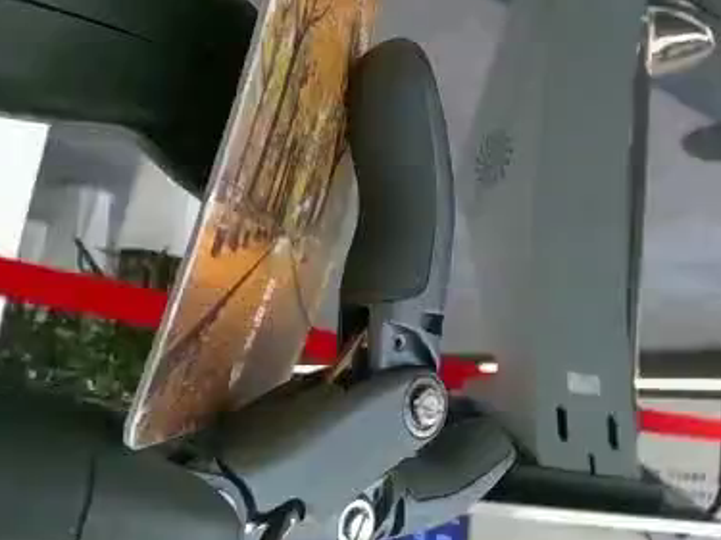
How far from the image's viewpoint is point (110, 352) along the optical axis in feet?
9.183

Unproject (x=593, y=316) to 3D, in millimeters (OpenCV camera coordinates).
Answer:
(342, 67, 1242)

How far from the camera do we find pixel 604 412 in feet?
3.964

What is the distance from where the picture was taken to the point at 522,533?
20.302ft

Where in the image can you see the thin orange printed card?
[281,133]

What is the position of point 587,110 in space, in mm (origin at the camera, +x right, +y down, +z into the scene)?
(354, -251, 1301)

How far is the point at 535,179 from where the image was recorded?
1.232m

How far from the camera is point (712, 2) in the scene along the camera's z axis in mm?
1710

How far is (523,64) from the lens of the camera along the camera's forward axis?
131.7cm

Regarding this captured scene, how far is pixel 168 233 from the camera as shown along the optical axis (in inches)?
109.66

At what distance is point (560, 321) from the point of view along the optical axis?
3.958ft
